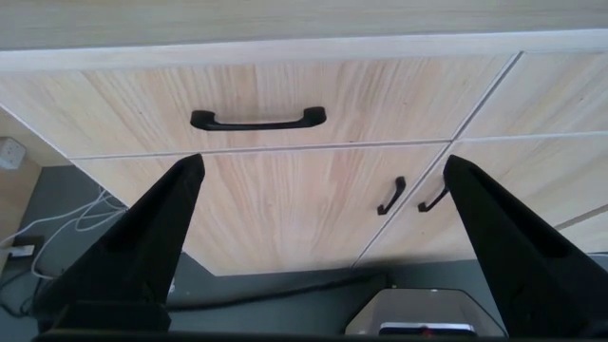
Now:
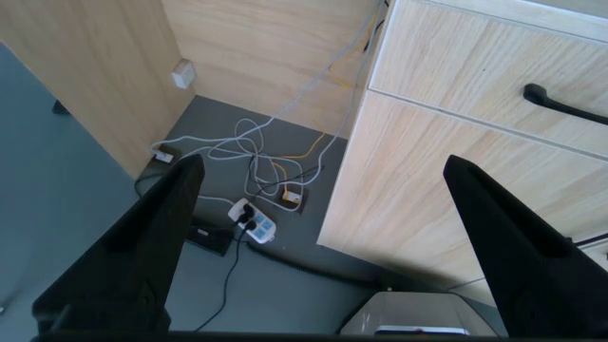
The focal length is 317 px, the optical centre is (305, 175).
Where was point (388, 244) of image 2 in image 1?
[266, 258]
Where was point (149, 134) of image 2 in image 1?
out of view
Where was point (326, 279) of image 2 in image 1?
[236, 308]
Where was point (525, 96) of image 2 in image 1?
[196, 124]
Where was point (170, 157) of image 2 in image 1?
[31, 248]
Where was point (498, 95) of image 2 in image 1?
[181, 128]
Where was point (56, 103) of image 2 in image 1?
out of view
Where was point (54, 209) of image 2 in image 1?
out of view
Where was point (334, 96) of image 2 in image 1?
hidden
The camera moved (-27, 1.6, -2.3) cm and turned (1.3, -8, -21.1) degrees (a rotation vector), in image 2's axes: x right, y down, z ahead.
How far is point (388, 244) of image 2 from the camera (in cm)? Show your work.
Same point in image 1: (266, 258)
Lens distortion: small
With the camera's turn undone = (266, 258) rotated by (-1.3, 8, 21.1) degrees = (281, 253)
Shift in x = 281 - 388 = -107 px
Pixels from centre = 281 - 305 = -24 px
Depth = (focal length * move right - pixels from centre * move ahead) / shift = (317 * (-27) - (-24) * (-2.3)) / (-107) = (-8559 - 55.2) / (-107) = -8614.2 / (-107) = 80.5 cm
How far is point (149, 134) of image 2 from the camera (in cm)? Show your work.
Same point in image 1: out of view, so can't triangulate
Estimated depth ~ 106.8 cm
